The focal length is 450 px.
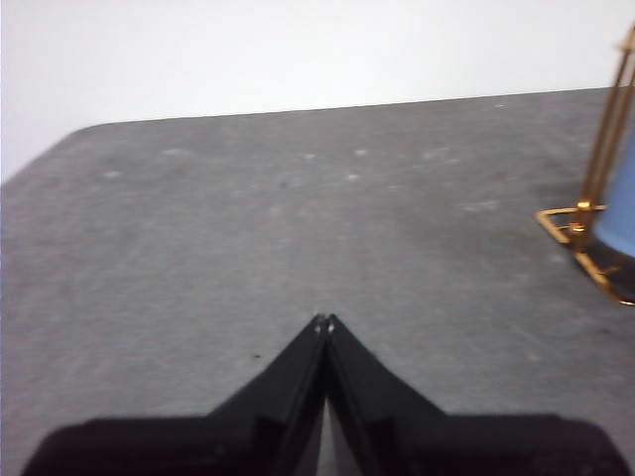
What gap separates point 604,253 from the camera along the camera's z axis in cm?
35.1

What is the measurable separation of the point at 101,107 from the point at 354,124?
40.4 cm

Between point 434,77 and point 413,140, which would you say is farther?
point 434,77

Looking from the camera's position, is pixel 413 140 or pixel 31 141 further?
pixel 31 141

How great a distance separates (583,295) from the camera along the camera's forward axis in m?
0.317

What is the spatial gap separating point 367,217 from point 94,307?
0.241m

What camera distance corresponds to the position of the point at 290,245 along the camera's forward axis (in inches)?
15.58

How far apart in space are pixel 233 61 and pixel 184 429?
0.707m

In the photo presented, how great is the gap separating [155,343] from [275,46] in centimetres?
51.9

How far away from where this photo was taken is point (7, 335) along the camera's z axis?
1.050ft

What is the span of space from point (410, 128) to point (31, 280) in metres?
0.475

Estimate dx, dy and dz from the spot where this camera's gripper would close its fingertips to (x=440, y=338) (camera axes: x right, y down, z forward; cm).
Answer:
(7.4, 3.8, 15.9)

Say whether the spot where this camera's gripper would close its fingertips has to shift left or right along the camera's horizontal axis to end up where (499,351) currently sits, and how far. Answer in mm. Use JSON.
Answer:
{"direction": "right", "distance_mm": 108}

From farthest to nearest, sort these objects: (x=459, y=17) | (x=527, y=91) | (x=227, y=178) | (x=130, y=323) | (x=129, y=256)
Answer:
(x=527, y=91)
(x=459, y=17)
(x=227, y=178)
(x=129, y=256)
(x=130, y=323)

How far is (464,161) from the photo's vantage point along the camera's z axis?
0.520 metres

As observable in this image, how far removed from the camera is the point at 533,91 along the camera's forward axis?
718 millimetres

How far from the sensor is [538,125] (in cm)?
59.6

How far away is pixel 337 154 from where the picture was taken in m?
0.563

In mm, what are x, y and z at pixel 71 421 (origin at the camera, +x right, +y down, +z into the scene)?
(-144, 104, 257)

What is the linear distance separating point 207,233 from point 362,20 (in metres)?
0.426

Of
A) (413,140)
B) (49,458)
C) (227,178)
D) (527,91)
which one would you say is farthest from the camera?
(527,91)

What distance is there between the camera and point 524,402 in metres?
0.248

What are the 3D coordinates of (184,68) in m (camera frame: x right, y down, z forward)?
(-0.215, -0.260, 0.692)

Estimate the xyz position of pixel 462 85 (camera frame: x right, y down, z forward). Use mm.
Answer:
(216, -240, 710)

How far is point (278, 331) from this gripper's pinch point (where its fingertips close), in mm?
181

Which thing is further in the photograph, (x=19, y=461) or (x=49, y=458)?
(x=19, y=461)

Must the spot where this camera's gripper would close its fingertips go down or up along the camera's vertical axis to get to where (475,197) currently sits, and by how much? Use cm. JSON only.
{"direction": "up", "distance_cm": 6.7}
